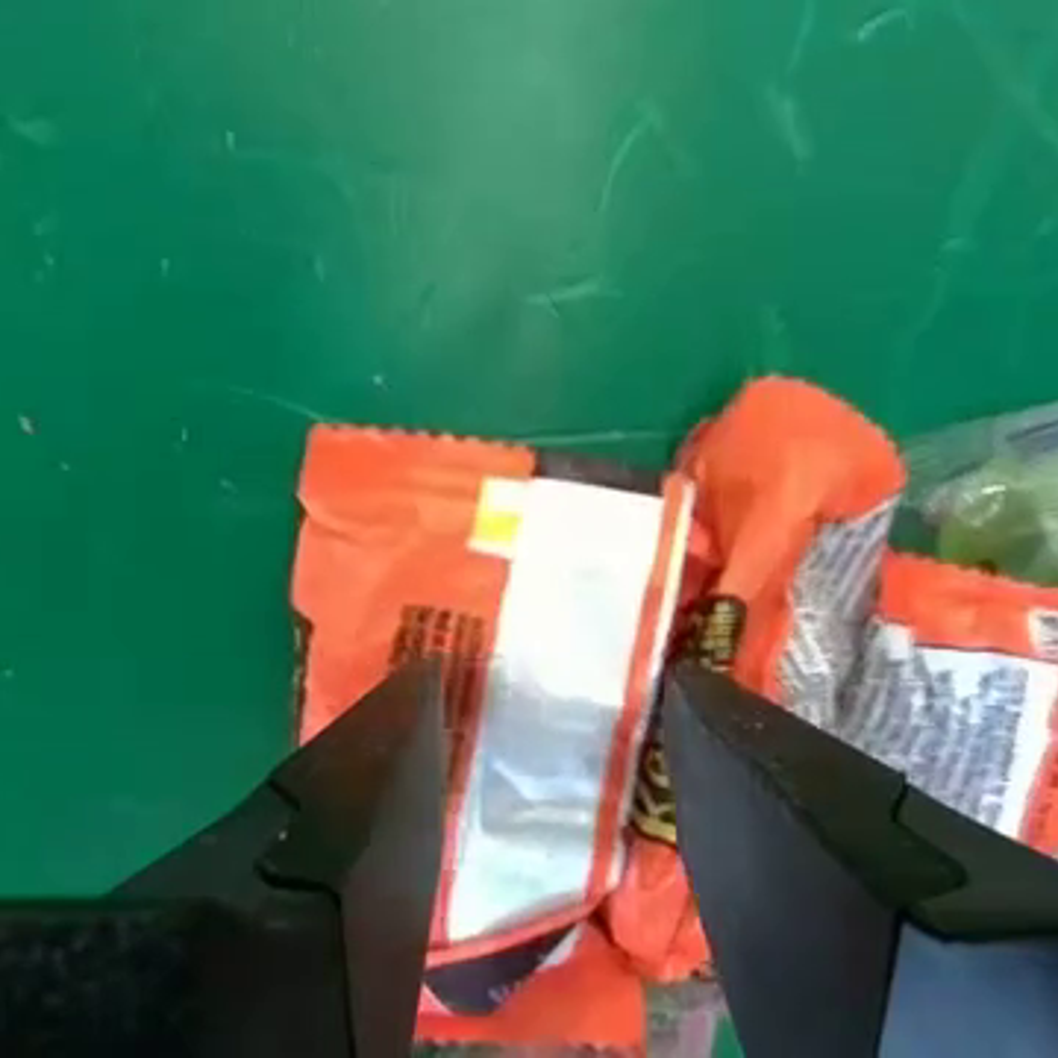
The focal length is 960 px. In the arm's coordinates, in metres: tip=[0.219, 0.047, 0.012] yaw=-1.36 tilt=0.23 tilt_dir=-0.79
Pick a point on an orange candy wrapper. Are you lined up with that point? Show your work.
Orange candy wrapper: at (495, 553)
Where the gripper would land: (559, 701)
Gap right in the picture: about -0.006 m
Gap up in the picture: about 0.017 m
Picture right, in the arm's axes = (cos(yaw), sin(yaw)) = (cos(-1.36), sin(-1.36)) = (0.209, -0.978)
Picture up, in the arm's axes = (-sin(yaw), cos(yaw)) = (0.978, 0.209)
Move = gap right * picture right + gap up * picture up = -0.006 * (0.209, -0.978) + 0.017 * (0.978, 0.209) = (0.015, 0.009) m
New position = tip + move = (0.219, 0.047) + (0.015, 0.009) = (0.234, 0.056) m
Distance to move = sqrt(0.015^2 + 0.009^2) = 0.017 m
Lined up (within 0.02 m)? 0.017 < 0.02, so yes
